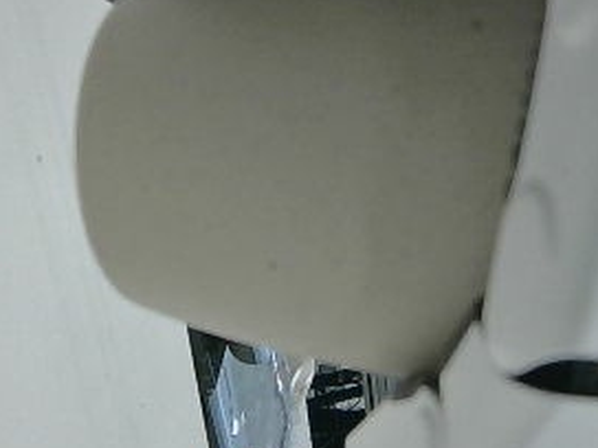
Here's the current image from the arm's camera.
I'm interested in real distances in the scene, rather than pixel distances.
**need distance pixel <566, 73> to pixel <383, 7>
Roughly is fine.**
3 cm

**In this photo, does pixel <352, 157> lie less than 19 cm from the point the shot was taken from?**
yes

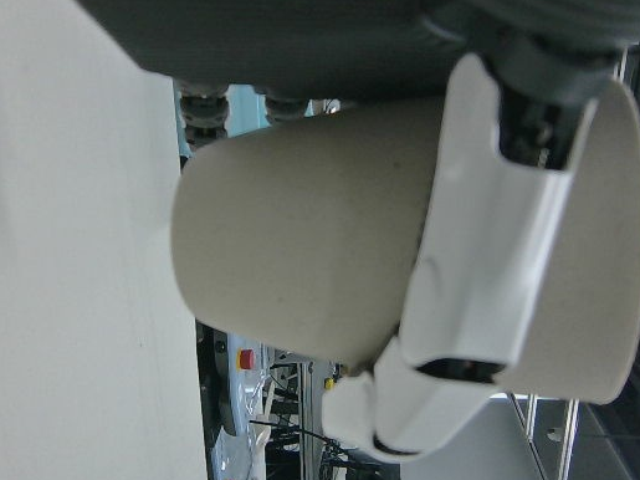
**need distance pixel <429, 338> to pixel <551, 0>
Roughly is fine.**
5 cm

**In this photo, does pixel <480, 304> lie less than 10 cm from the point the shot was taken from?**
yes

